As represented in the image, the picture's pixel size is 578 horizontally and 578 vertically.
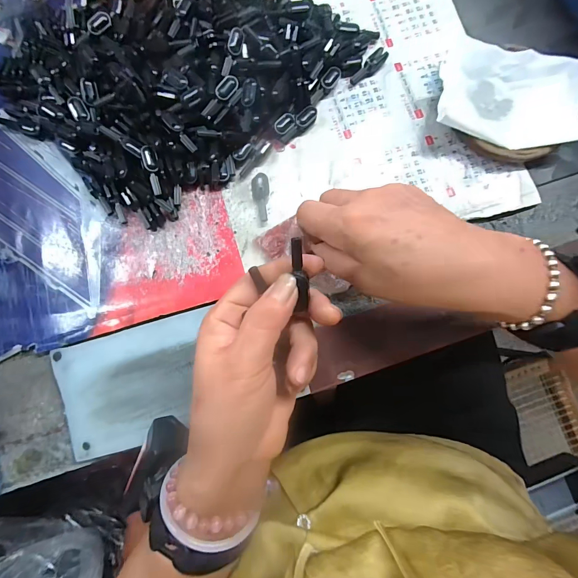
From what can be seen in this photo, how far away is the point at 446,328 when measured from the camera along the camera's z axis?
0.291 meters

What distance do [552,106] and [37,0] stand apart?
1.652 ft

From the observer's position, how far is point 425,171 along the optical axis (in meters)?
0.312

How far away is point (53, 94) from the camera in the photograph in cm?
27.8

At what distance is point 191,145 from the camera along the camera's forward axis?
0.271m

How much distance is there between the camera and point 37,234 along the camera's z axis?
0.941 feet

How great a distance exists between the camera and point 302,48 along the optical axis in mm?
286

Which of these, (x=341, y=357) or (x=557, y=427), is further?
(x=557, y=427)

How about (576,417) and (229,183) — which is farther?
(576,417)

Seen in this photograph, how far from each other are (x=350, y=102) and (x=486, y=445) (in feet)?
1.496

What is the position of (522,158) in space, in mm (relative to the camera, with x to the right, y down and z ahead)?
(204, -117, 305)

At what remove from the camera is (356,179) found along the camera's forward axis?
1.011 feet

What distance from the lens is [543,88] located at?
12.43 inches

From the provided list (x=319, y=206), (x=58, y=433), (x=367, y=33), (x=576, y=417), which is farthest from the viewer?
(x=576, y=417)

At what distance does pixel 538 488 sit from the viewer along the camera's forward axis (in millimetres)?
594

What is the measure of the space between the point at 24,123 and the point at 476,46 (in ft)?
1.421

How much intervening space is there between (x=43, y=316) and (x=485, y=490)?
43.3cm

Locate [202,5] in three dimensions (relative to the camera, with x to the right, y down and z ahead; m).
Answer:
(-0.081, -0.266, 0.291)

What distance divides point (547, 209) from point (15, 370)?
1.621ft

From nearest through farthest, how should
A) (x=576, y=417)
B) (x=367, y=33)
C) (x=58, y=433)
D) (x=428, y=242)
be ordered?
1. (x=428, y=242)
2. (x=58, y=433)
3. (x=367, y=33)
4. (x=576, y=417)

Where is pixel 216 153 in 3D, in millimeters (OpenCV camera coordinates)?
(-64, -119, 281)

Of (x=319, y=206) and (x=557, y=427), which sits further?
(x=557, y=427)

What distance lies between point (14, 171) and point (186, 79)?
7.28 inches
